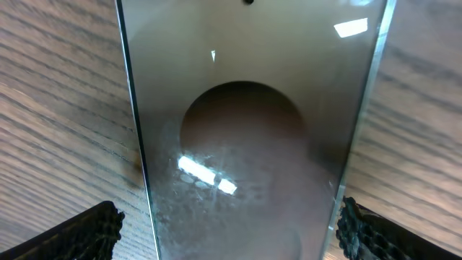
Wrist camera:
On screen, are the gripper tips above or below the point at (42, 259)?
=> Above.
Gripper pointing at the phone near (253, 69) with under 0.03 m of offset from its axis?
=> No.
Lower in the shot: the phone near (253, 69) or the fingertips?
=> The fingertips.
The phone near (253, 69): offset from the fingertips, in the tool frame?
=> Right by 0.009 m, up by 0.055 m, forward by 0.015 m.
